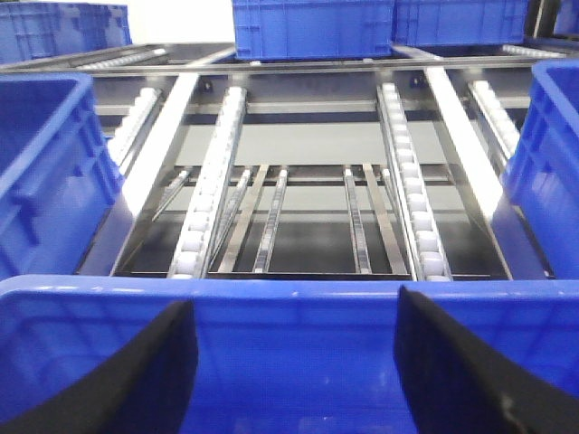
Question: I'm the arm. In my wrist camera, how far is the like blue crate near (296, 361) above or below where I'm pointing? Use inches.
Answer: down: 6.2 inches

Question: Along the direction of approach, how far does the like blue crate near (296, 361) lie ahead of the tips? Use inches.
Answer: 7.0 inches

